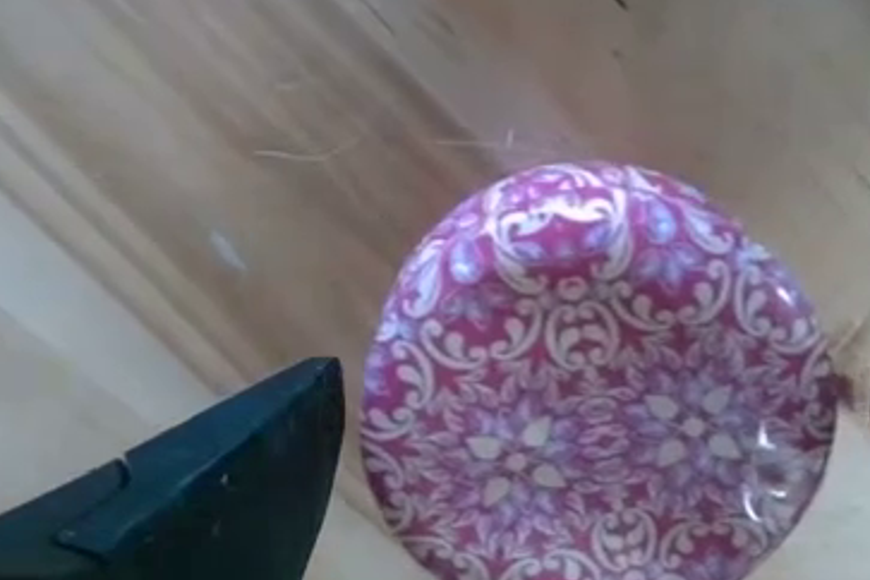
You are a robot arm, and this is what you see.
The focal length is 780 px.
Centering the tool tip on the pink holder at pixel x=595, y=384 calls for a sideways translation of 0.5 cm to the left.
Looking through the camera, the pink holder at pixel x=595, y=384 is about 9.7 cm away.
